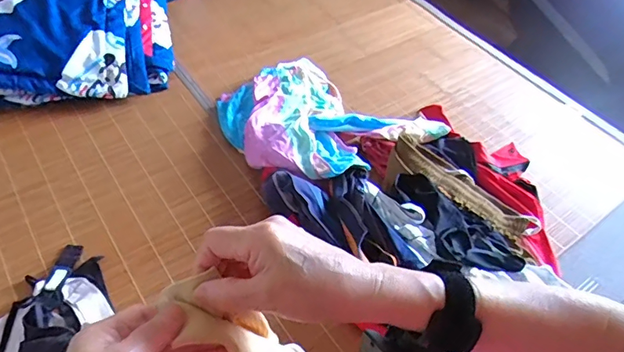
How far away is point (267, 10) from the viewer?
164.9cm

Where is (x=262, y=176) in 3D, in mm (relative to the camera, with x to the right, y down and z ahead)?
(-109, 2, 1027)

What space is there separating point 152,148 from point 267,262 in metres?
0.903

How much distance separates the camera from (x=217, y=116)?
1.191 m

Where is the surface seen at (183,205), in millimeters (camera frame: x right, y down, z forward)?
(-278, 65, 1002)

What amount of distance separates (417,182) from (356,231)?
0.584 ft

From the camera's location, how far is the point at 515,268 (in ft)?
2.759

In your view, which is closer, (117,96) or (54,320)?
(54,320)

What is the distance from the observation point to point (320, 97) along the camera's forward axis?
1244 millimetres

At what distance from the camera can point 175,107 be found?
1197 millimetres

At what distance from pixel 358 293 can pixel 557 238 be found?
0.919 m

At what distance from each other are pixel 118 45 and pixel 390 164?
30.15 inches

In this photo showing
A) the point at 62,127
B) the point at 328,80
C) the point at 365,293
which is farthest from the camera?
the point at 328,80

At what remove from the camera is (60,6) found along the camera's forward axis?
3.984ft

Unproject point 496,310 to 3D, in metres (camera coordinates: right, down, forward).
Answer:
(0.123, 0.089, 0.308)

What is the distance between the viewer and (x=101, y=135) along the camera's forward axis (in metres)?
1.114

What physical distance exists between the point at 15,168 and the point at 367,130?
2.655 ft

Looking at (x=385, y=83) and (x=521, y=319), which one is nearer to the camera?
(x=521, y=319)

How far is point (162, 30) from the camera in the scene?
4.355 feet

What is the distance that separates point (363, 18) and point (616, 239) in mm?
1191

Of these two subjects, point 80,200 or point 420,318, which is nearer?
point 420,318

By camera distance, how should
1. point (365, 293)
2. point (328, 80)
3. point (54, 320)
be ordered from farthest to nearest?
point (328, 80) > point (54, 320) > point (365, 293)

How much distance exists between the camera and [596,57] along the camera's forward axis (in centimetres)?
206.5
